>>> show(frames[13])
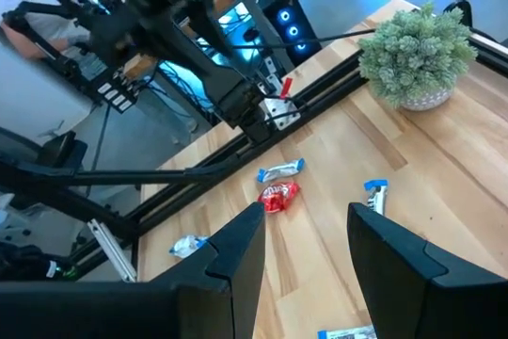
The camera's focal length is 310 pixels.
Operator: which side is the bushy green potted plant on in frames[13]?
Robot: right
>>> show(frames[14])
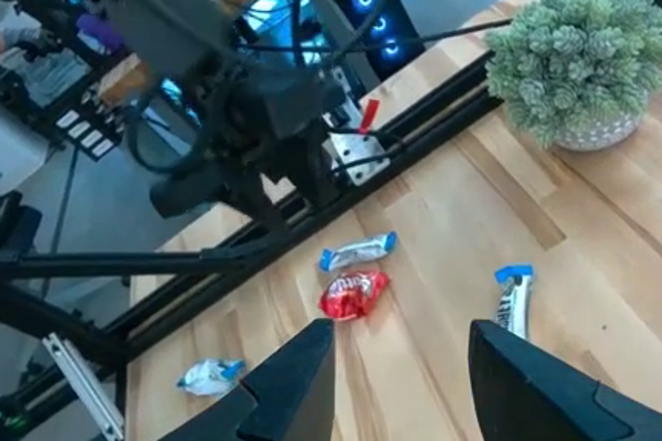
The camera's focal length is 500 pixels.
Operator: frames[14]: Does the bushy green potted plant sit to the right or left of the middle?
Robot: right
